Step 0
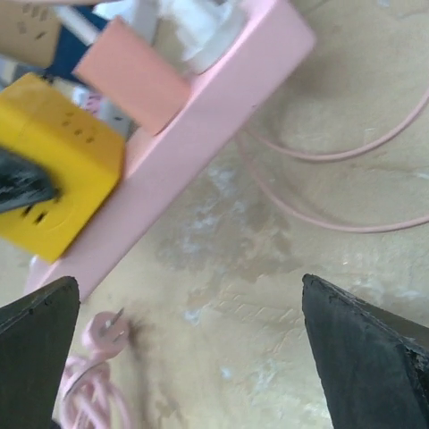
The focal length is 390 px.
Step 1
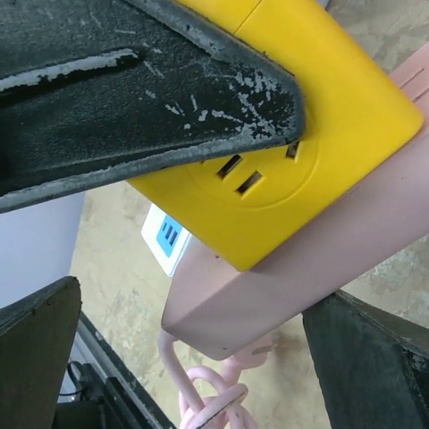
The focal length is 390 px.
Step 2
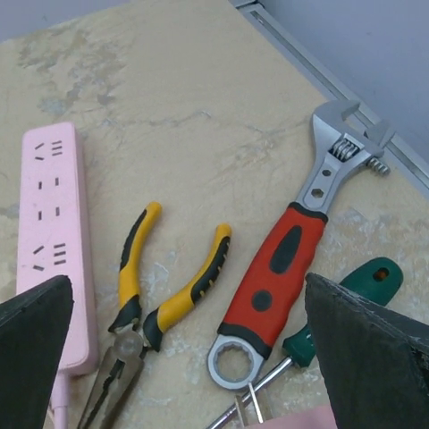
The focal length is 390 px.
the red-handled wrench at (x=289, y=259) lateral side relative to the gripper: right
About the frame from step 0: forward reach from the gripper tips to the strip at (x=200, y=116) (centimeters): 6.1
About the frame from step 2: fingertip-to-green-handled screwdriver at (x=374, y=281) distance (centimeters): 13.3
